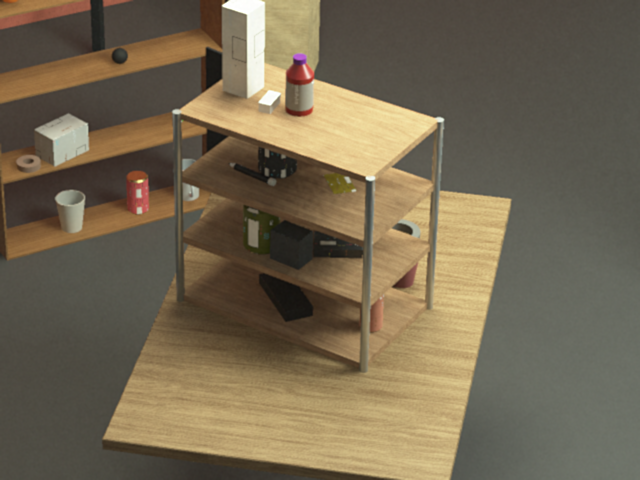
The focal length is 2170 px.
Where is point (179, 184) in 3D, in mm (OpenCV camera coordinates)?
(-320, -126, 4955)

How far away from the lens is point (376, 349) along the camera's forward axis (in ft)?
16.27

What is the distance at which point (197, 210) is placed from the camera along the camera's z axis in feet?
22.07

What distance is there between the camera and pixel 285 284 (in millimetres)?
5121

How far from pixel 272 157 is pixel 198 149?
2146mm

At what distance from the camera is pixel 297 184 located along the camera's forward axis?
193.91 inches

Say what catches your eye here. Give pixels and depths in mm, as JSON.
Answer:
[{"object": "block", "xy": [269, 102], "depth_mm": 4856}]

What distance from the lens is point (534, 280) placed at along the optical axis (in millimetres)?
6440

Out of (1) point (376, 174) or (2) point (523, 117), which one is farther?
(2) point (523, 117)

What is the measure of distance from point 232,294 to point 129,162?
1.91m

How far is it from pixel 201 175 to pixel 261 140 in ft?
0.81

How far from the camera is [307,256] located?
4.94 m

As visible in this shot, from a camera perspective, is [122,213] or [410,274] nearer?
[410,274]

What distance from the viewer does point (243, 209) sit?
4.95 meters

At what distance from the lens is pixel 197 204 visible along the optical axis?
6.75m

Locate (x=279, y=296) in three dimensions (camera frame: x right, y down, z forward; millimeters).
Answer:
(-95, 132, 5080)

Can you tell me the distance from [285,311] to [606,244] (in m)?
1.85

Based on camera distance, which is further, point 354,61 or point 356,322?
point 354,61
